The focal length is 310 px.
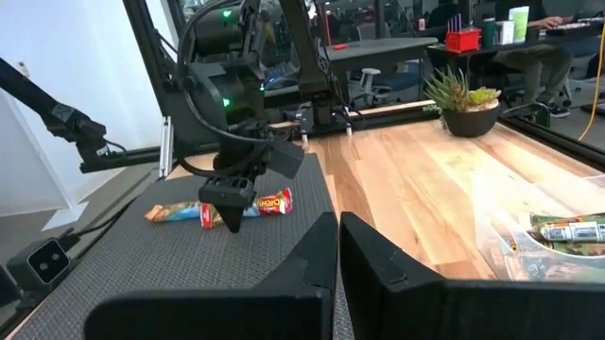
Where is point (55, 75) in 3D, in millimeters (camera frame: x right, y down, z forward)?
(-2309, -876, 2741)

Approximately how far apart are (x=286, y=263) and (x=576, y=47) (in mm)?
3804

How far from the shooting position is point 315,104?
2.398ft

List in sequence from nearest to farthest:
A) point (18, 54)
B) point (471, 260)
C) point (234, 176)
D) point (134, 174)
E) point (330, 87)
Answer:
point (471, 260)
point (234, 176)
point (330, 87)
point (18, 54)
point (134, 174)

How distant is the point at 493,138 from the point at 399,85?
9.017ft

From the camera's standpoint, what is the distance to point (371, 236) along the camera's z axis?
0.081m

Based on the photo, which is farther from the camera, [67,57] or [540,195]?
[67,57]

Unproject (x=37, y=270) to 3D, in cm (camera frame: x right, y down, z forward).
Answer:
(-33.6, 12.5, 37.3)

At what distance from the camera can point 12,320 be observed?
34.0 cm

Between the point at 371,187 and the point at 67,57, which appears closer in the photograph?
the point at 371,187

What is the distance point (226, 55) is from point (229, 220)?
0.660ft

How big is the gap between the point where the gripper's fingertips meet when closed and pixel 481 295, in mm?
76

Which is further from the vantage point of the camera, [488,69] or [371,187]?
[488,69]

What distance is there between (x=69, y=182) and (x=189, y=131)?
3.414m

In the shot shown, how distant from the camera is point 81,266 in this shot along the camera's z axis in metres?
0.403

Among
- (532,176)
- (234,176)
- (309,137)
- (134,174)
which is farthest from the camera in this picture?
(134,174)

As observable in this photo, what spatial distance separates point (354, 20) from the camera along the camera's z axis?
2893 mm

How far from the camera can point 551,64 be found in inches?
110.98

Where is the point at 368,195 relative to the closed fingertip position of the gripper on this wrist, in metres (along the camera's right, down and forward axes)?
(0.083, 0.021, 0.357)

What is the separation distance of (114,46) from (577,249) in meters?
4.010

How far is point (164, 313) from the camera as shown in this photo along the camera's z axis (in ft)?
0.109

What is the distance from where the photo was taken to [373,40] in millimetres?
1466

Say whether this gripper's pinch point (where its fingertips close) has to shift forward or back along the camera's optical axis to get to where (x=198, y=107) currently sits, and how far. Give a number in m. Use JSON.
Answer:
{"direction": "forward", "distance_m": 0.179}

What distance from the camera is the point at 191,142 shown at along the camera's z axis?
0.298 meters

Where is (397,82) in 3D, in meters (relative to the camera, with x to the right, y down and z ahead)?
(0.938, -0.915, 3.137)

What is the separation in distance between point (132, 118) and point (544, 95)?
14.312 feet

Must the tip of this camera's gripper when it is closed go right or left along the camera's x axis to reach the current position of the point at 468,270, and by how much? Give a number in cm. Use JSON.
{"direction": "right", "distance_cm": 15.2}
